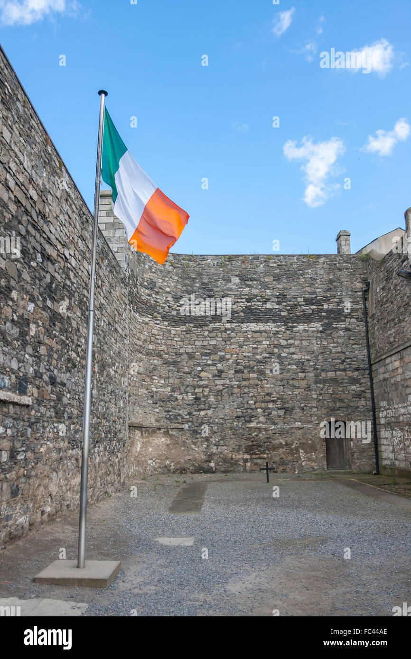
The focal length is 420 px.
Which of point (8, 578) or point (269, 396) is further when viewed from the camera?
point (269, 396)

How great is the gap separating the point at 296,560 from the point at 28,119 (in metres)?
6.60

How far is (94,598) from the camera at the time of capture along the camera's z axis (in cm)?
357

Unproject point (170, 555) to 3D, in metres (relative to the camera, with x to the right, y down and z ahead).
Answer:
(-0.43, 2.74, 5.04)

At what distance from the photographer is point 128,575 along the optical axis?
422cm

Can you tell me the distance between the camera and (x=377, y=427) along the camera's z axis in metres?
13.4

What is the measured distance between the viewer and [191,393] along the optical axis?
1355cm

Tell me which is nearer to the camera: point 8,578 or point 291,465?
point 8,578

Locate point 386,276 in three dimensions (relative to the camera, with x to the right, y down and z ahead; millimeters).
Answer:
(5628, -1649, 12961)

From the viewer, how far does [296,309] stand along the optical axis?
47.2ft

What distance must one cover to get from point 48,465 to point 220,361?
839 cm

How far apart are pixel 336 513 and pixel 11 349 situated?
6.08m

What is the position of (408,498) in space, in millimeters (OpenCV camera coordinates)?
(4307, 3592, 8828)

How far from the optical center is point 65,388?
22.1 feet

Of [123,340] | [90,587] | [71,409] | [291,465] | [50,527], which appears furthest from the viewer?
[291,465]

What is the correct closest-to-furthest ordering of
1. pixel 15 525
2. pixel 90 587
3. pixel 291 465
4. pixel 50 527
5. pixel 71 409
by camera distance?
1. pixel 90 587
2. pixel 15 525
3. pixel 50 527
4. pixel 71 409
5. pixel 291 465

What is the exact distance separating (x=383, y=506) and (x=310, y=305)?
776 centimetres

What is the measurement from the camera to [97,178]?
505 centimetres

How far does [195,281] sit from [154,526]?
369 inches

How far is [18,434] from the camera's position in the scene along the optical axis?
5125 millimetres

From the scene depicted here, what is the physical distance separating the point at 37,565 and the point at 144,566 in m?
1.11

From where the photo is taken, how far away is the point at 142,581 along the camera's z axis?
4082 millimetres

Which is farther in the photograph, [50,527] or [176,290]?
[176,290]
